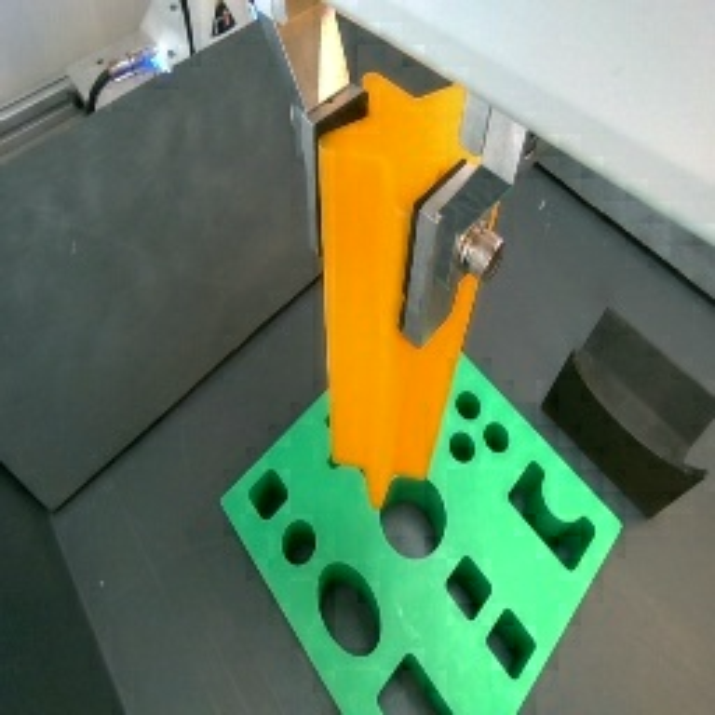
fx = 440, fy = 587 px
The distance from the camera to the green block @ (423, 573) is 32.9 centimeters.
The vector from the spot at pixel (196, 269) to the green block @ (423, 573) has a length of 30.2 centimeters.
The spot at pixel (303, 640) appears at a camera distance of 31.0 centimeters.
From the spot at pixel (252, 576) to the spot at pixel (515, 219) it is 44.4 centimeters.
